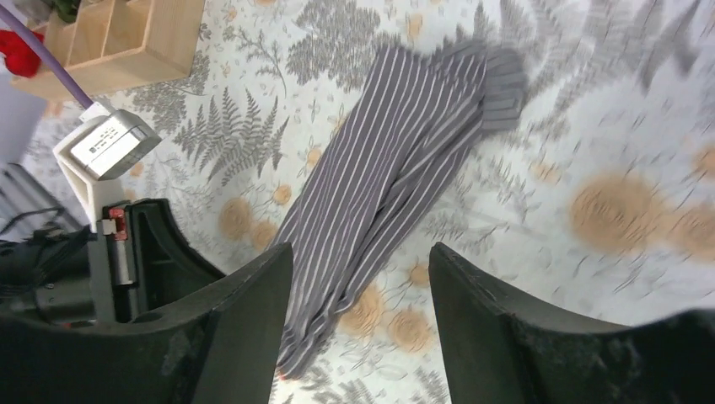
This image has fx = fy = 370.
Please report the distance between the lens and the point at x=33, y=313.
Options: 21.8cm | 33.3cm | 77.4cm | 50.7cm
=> 21.8cm
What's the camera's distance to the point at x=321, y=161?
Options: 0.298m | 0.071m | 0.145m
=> 0.298m
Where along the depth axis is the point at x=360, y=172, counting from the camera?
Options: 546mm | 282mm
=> 282mm
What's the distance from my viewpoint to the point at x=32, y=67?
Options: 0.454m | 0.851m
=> 0.454m
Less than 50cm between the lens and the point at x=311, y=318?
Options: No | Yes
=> Yes
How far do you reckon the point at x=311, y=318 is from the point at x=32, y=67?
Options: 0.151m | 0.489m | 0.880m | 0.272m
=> 0.489m
